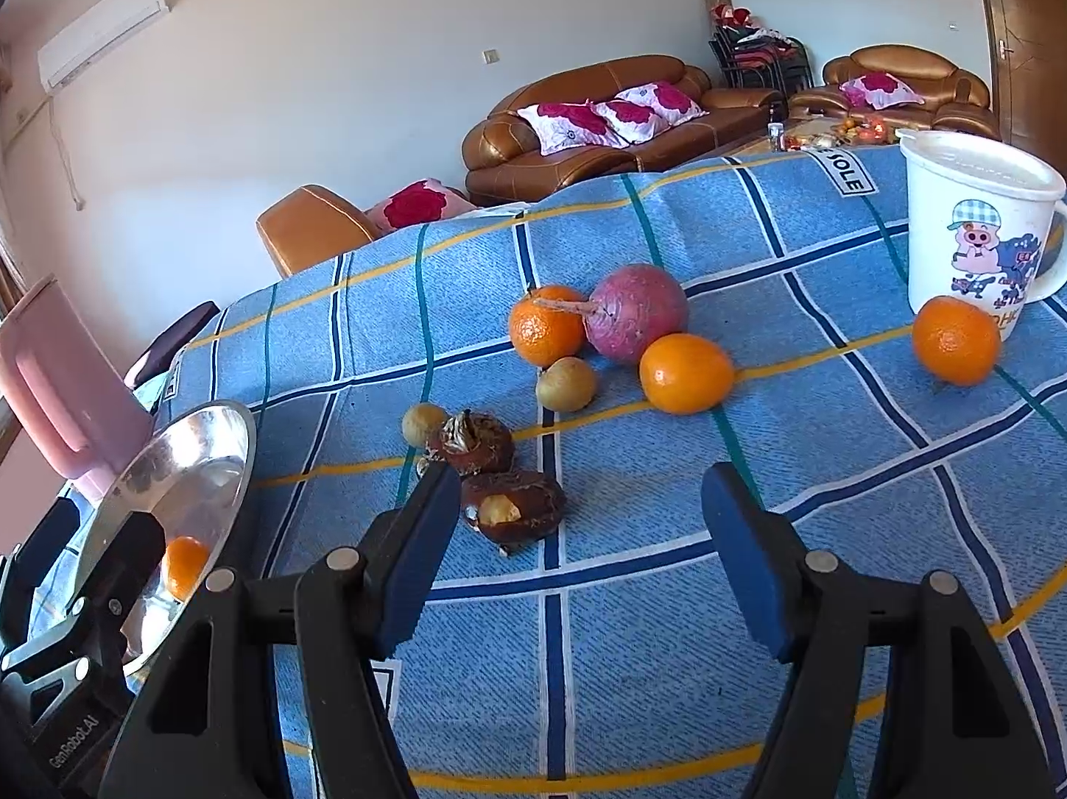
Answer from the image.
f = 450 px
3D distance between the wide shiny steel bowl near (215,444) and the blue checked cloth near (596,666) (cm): 32.0
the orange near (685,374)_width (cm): 4.0
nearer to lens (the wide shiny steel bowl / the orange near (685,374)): orange
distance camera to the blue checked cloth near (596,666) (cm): 12.0
